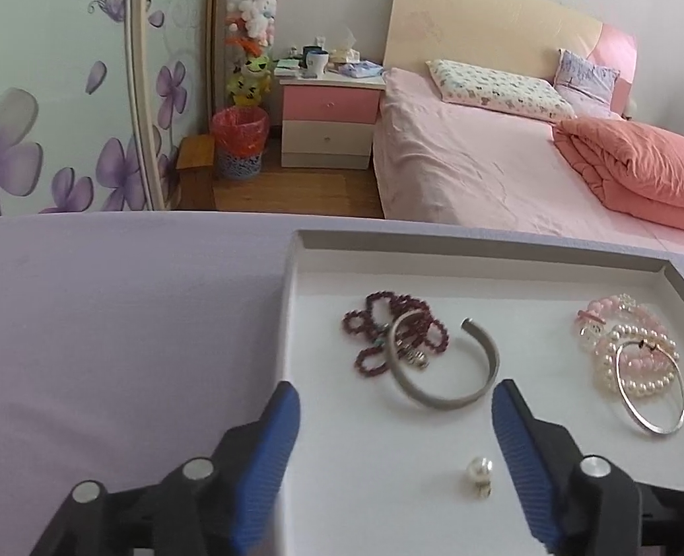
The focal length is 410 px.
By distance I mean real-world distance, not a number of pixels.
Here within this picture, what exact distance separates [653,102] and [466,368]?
2840 millimetres

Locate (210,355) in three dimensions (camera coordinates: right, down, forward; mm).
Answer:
(-76, 43, 222)

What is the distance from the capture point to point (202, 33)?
160.5cm

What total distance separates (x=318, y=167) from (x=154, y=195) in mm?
813

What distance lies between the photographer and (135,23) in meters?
0.964

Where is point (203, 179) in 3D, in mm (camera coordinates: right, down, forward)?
(-552, -384, 1509)

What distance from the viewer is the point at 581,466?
6.6cm

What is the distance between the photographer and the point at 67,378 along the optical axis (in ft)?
0.647

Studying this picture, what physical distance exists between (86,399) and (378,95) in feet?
5.748

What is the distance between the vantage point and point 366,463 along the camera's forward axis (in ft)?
0.584

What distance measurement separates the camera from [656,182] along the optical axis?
92.7 centimetres

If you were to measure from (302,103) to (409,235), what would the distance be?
163.0 cm

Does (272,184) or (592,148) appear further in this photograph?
(272,184)

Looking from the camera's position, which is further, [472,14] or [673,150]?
[472,14]

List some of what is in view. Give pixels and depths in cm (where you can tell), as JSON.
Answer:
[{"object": "dark red bead bracelet", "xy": [373, 325]}, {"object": "silver bangle", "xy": [650, 395]}, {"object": "white tray", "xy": [333, 553], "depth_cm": 14.5}, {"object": "pearl earring", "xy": [480, 474], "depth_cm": 16.9}, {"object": "grey open cuff", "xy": [445, 382], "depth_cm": 21.6}]

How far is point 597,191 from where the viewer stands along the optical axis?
1112 millimetres

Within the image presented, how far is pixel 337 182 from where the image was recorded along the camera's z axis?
71.72 inches

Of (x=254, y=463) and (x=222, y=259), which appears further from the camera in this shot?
(x=222, y=259)
